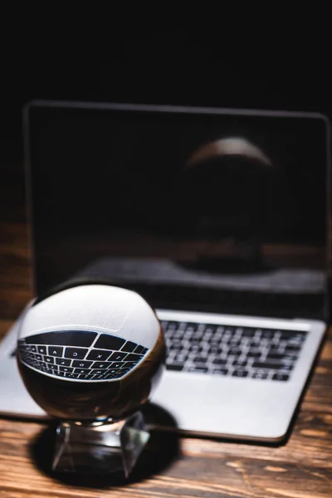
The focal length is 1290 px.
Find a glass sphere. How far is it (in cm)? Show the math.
Pixel: (91, 353)
Edge pixels: (18, 359), (164, 346)
Size in the image = sqrt((164 - 18)**2 + (359 - 346)**2) = 147 px
Physical size ~ 11.0 cm
Distance = focal length * physical size / size in the image = 1290 * 11.0 / 147 = 96.5 cm
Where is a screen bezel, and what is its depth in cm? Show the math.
Pixel: (168, 110)
Edge pixels: (26, 150), (329, 168)
Size in the image = sqrt((329 - 26)**2 + (168 - 150)**2) = 304 px
Physical size ~ 29.0 cm
Distance = focal length * physical size / size in the image = 1290 * 29.0 / 304 = 123.1 cm
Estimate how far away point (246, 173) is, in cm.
121.3
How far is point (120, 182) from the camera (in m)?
1.25
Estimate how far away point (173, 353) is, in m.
1.16
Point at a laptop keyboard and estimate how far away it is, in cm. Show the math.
Pixel: (180, 353)
Edge pixels: (21, 353), (300, 350)
Size in the image = sqrt((300 - 21)**2 + (353 - 350)**2) = 279 px
Physical size ~ 24.5 cm
Distance = focal length * physical size / size in the image = 1290 * 24.5 / 279 = 113.3 cm
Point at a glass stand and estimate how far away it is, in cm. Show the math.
Pixel: (100, 446)
Edge pixels: (54, 455), (148, 438)
Size in the image = sqrt((148 - 54)**2 + (455 - 438)**2) = 96 px
Physical size ~ 7.5 cm
Distance = focal length * physical size / size in the image = 1290 * 7.5 / 96 = 100.8 cm
